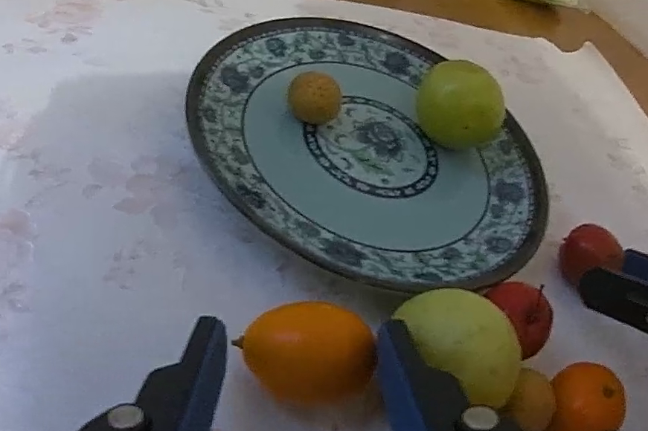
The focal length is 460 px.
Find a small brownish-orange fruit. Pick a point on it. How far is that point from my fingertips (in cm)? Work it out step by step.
Where the fingertips would meet: at (296, 330), depth ≈ 13.1 cm
Small brownish-orange fruit: at (314, 96), depth ≈ 19.6 cm
Forward = object depth − fingertip depth = 19.6 − 13.1 = 6.5 cm
Right of the fingertips ≈ 0.8 cm
Down from the fingertips ≈ -8.5 cm
Distance = √(forward² + right² + down²) = √(6.5² + 0.8² + (-8.5)²) = 10.7 cm
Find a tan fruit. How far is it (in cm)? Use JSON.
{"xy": [531, 397], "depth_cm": 12.8}
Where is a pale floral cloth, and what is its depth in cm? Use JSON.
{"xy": [18, 226], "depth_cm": 14.7}
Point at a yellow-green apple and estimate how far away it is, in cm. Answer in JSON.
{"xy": [465, 344], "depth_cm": 11.6}
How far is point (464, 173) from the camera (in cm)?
21.3
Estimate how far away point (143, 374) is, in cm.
12.8
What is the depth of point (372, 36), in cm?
25.4
